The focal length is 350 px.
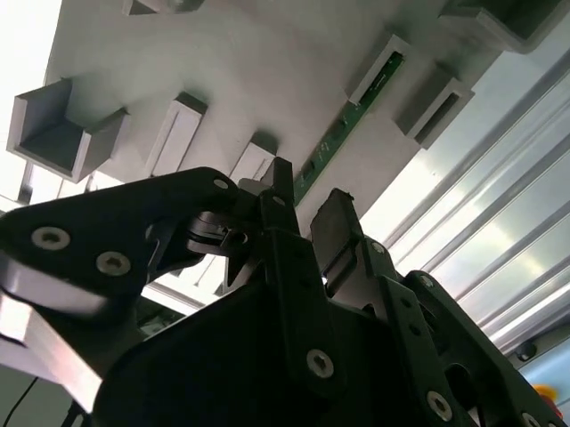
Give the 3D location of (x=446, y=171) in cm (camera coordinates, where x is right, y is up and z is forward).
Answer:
(10.4, 2.5, 22.4)

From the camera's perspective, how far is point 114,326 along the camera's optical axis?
69 mm

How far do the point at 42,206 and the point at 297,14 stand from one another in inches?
5.99

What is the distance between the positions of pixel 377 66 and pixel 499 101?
8.5cm

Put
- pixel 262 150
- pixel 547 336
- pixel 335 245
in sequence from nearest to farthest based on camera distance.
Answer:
pixel 335 245, pixel 262 150, pixel 547 336

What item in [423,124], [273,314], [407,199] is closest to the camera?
[273,314]

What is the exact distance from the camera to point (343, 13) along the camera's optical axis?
0.572 ft

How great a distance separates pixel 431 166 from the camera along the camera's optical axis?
0.223 metres

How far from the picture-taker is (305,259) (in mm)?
92

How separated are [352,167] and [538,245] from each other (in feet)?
0.502

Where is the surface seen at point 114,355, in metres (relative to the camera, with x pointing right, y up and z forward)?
(-0.031, -0.027, 0.064)

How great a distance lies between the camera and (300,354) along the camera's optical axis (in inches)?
2.56

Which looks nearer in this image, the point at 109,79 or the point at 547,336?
the point at 109,79

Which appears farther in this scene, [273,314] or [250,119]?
[250,119]

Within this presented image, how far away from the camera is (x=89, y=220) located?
7.6cm

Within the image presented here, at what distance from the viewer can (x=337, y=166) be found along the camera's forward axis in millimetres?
217

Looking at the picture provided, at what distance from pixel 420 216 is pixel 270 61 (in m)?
0.143

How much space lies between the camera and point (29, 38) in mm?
194

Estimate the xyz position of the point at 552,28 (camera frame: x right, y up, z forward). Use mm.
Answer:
(109, 74, 141)

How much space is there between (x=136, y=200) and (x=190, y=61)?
128 millimetres

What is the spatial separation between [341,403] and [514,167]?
21.4cm

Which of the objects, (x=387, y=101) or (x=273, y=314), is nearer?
(x=273, y=314)

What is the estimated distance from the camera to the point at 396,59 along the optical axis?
6.55 inches
